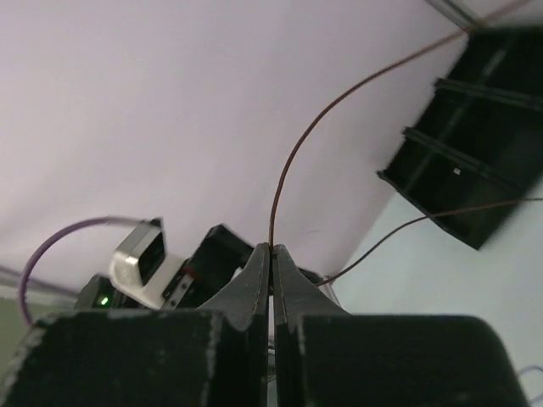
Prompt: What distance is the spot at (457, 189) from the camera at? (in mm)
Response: 672 millimeters

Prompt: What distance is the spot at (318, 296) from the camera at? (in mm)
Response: 83 millimeters

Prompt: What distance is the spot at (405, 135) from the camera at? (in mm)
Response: 762 millimeters

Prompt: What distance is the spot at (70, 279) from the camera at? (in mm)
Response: 860 millimeters

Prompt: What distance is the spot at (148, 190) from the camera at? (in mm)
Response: 774 millimeters

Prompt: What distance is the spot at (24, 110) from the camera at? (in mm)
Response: 645 millimeters

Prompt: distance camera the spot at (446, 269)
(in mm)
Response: 638 millimeters

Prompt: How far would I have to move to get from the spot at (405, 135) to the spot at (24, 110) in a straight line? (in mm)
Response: 804 millimeters

